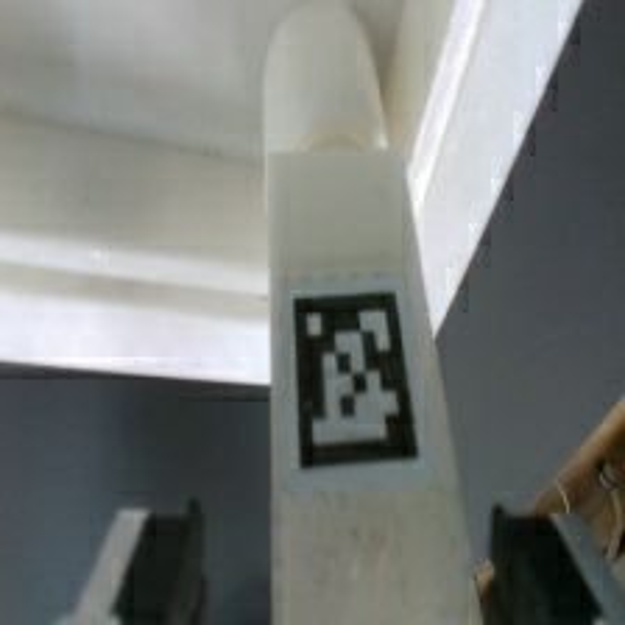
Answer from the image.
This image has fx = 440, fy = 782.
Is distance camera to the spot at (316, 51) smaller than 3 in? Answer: No
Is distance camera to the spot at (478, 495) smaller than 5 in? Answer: No
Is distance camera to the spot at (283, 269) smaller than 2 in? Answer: No
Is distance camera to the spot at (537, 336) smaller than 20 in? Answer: Yes
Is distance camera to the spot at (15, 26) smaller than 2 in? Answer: No
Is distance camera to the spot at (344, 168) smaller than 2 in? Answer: No
